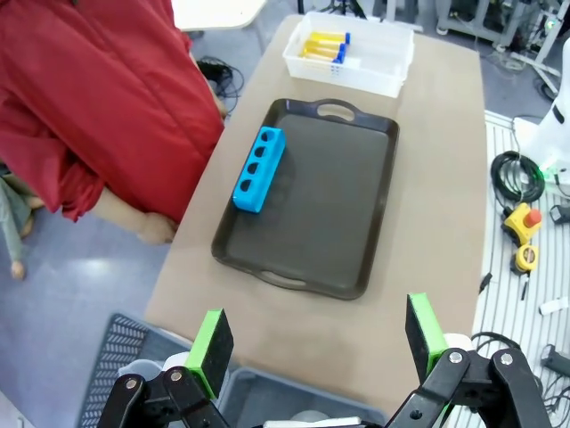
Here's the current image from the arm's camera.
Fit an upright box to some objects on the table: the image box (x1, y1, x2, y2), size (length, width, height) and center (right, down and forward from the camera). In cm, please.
dark brown tray: [212, 99, 399, 300]; [42.2, 28.7, 1.9]; [5.9, -6.4, 63.1] cm

